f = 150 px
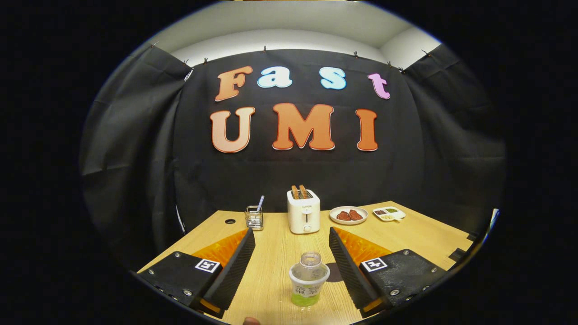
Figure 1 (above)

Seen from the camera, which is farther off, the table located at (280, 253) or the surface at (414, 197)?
surface at (414, 197)

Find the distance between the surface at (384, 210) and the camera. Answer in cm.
64.8

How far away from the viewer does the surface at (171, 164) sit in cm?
72.1

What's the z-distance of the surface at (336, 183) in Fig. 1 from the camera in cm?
83.1

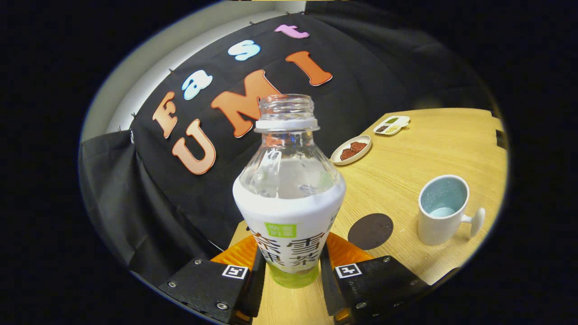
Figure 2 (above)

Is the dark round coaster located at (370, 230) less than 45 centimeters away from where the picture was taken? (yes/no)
yes

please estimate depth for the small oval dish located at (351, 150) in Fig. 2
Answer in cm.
58.1

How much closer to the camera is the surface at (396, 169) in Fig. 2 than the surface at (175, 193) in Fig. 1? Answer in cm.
41.2

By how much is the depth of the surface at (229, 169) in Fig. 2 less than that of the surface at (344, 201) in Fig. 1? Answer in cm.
11.2

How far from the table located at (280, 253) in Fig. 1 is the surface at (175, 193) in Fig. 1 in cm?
82.4

